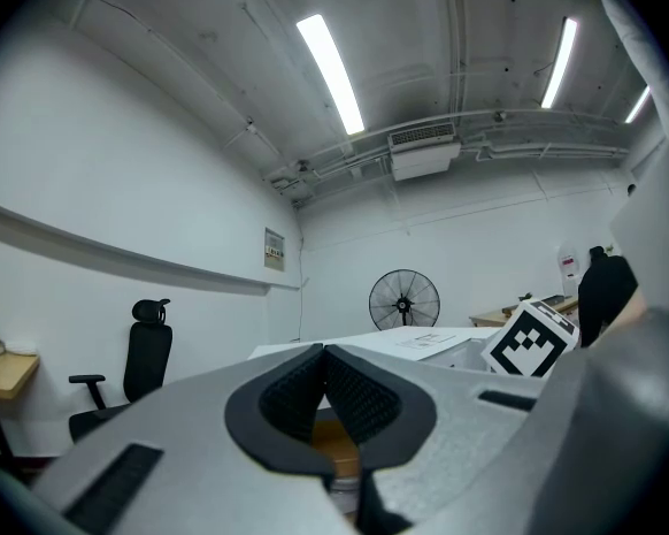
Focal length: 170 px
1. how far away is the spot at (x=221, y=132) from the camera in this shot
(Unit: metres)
Around 1.5m.
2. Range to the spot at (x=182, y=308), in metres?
It's roughly 1.2m from the lens.
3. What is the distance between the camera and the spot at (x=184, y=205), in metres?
Around 1.2m.
